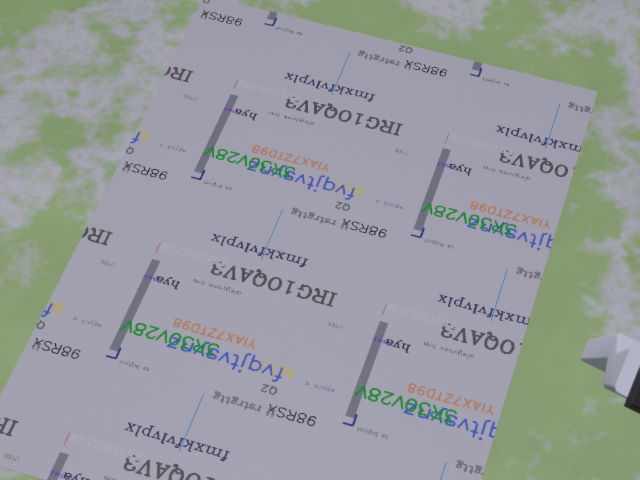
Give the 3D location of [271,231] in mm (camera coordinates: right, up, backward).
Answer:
(-23, 4, -842)

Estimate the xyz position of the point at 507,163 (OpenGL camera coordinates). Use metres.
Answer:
(0.091, 0.037, -0.873)

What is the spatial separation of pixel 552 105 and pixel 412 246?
0.384 ft

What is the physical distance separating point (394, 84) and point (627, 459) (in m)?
0.238

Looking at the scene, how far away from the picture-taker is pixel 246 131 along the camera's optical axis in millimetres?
881

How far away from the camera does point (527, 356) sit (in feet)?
2.633

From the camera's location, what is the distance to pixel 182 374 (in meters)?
0.791

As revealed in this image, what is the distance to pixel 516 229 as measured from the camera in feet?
2.780

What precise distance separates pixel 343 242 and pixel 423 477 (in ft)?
0.429

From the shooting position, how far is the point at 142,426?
774 millimetres

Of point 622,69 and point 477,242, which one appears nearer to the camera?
point 477,242

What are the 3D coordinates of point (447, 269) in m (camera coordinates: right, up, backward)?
(0.059, -0.014, -0.831)

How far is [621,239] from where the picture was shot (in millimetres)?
846

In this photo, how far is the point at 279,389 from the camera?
788 mm

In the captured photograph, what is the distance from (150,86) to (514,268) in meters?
0.208

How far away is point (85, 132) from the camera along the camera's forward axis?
2.880 feet

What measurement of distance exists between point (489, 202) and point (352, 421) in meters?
0.142

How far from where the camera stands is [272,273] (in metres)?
0.827

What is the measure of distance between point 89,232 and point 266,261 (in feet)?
0.277
